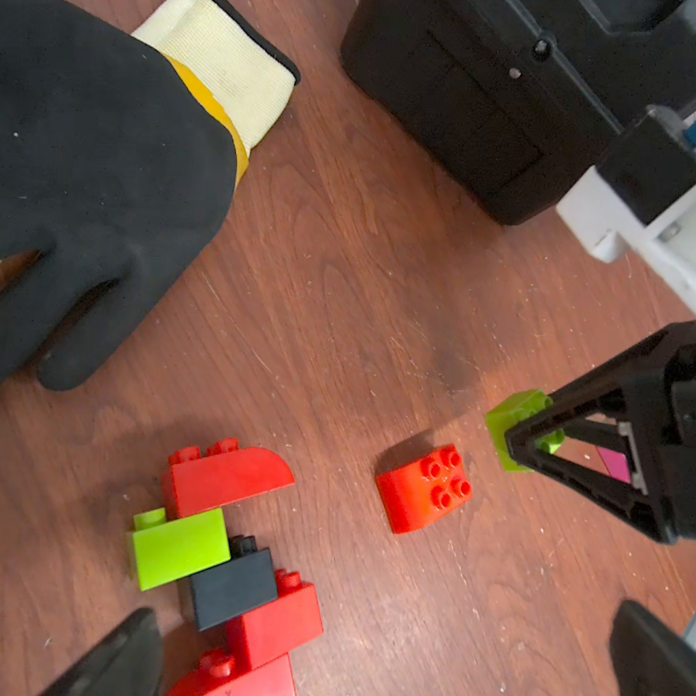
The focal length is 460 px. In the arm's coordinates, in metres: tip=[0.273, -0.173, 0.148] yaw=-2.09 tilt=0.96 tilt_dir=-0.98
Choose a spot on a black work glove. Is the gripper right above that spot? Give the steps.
Black work glove: at (89, 163)
Where the gripper would land: (246, 580)
Offset right in the picture ≈ -0.083 m
Offset up in the picture ≈ 0.162 m
Picture right, in the arm's axes = (cos(yaw), sin(yaw)) = (cos(-2.09), sin(-2.09)) = (-0.496, -0.868)
Picture up, in the arm's axes = (-sin(yaw), cos(yaw)) = (0.868, -0.496)
Move = offset right * picture right + offset up * picture up = -0.083 * (-0.496, -0.868) + 0.162 * (0.868, -0.496) = (0.182, -0.008) m
Target = tip + move = (0.273, -0.173) + (0.182, -0.008) = (0.455, -0.181) m
Distance to move = sqrt(0.182^2 + (-0.008)^2) = 0.182 m
Lined up (within 0.02 m)? 0.182 >= 0.02, so no
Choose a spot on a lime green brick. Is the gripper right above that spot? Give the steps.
Lime green brick: at (180, 546)
Where the gripper would land: (246, 580)
Offset right in the picture ≈ -0.026 m
Offset up in the picture ≈ 0.012 m
Picture right, in the arm's axes = (cos(yaw), sin(yaw)) = (cos(-2.09), sin(-2.09)) = (-0.496, -0.868)
Picture up, in the arm's axes = (-sin(yaw), cos(yaw)) = (0.868, -0.496)
Move = offset right * picture right + offset up * picture up = -0.026 * (-0.496, -0.868) + 0.012 * (0.868, -0.496) = (0.023, 0.017) m
Target = tip + move = (0.273, -0.173) + (0.023, 0.017) = (0.296, -0.156) m
Distance to move = sqrt(0.023^2 + 0.017^2) = 0.029 m
Lined up (within 0.02 m)? 0.029 >= 0.02, so no
